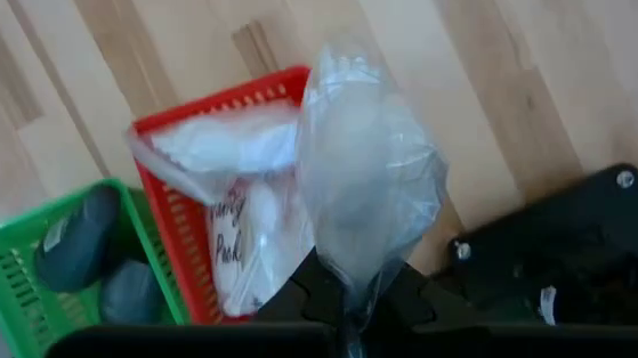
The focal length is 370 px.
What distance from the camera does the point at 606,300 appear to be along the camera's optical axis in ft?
0.571

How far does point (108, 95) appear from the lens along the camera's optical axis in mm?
265

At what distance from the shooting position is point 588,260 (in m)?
0.199

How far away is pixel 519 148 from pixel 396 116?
7.88 inches

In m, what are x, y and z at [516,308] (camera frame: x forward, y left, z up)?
(0.237, -0.127, -0.083)

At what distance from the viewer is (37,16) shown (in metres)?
0.262

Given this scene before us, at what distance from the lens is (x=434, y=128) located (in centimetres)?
25.6

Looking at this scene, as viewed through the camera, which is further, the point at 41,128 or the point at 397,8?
the point at 41,128

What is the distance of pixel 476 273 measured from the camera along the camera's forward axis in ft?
0.787

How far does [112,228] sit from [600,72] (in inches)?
12.53

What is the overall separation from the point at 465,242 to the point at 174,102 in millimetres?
221

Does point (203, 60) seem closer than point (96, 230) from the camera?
No

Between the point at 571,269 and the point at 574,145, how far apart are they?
0.316 feet

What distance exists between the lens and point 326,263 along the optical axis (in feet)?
0.267

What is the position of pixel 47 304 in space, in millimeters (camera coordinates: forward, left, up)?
(245, 184, -86)

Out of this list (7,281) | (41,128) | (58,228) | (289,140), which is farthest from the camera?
(41,128)

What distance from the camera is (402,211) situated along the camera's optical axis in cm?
8.4

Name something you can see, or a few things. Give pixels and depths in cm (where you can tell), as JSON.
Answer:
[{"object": "red tray", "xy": [193, 265], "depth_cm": 22.7}, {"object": "clear crinkly sachet", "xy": [369, 184]}]
